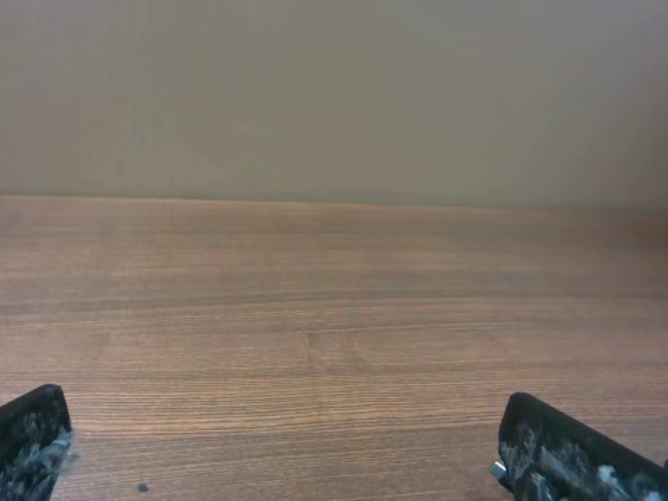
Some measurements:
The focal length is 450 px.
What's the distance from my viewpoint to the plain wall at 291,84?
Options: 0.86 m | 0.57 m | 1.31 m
0.57 m
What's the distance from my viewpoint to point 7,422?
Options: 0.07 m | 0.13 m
0.07 m
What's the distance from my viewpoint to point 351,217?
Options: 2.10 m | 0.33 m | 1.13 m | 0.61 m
0.61 m
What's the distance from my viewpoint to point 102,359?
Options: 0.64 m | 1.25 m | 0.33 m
0.33 m
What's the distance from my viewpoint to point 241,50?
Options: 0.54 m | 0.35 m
0.54 m
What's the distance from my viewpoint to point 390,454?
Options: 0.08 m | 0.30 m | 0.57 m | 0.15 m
0.30 m
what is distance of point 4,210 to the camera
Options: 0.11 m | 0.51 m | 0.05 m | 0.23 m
0.51 m
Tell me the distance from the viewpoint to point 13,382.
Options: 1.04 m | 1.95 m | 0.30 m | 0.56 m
0.30 m
